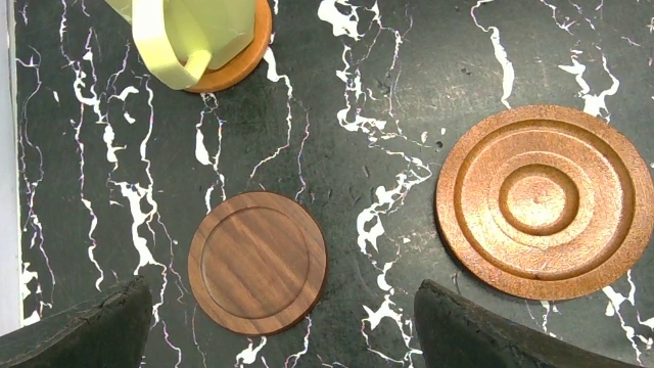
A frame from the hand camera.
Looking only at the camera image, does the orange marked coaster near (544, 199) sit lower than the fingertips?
no
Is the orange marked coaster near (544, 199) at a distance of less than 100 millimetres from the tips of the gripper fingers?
no
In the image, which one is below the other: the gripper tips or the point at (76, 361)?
the point at (76, 361)
